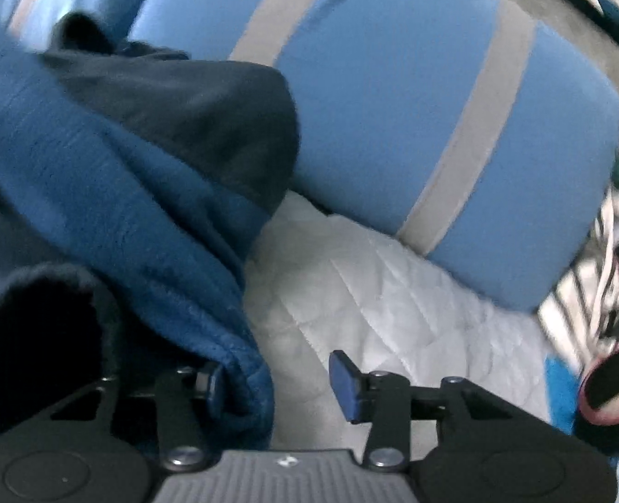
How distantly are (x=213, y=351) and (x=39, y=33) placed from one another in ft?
1.587

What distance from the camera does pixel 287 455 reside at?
5.4cm

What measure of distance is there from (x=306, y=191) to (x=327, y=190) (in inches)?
0.80

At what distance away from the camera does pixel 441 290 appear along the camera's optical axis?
0.915 ft

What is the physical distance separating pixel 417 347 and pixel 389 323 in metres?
0.026

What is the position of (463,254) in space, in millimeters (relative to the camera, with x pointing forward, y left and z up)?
(318, -156, -2)

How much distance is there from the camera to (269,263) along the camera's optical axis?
9.10 inches

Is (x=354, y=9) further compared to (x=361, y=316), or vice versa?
(x=354, y=9)

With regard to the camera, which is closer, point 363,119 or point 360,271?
point 360,271

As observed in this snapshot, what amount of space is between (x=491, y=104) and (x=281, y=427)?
0.316 m

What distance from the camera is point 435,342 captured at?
0.731 feet

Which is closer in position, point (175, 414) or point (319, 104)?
point (175, 414)

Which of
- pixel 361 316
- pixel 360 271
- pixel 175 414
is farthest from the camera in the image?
pixel 360 271

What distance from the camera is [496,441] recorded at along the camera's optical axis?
5.4cm

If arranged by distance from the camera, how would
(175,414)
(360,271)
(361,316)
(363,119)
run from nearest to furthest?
(175,414) → (361,316) → (360,271) → (363,119)

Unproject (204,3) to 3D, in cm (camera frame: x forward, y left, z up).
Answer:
(27.4, 10.3, 26.3)

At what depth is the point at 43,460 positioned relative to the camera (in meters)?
0.039

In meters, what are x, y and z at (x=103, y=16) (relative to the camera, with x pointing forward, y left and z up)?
(0.280, 0.240, 0.292)

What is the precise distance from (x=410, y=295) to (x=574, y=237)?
23.1cm

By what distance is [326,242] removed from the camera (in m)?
0.263

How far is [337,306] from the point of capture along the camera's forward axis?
0.217 meters

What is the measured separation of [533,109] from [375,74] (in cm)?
16.5

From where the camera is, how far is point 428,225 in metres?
0.313
